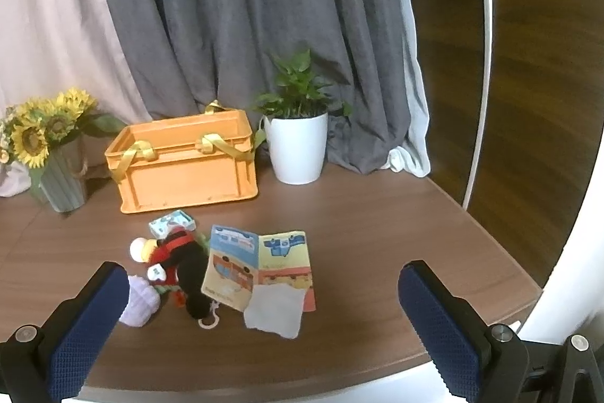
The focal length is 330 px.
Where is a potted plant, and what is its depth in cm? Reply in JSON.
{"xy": [294, 112], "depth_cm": 66.0}
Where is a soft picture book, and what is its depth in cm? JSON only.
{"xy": [241, 258], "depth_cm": 46.5}
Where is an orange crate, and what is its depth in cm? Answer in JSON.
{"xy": [171, 162], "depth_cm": 59.8}
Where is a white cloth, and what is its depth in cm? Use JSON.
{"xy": [274, 308], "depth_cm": 39.6}
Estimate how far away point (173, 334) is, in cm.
37.4
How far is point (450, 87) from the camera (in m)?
0.55
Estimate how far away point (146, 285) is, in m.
0.42
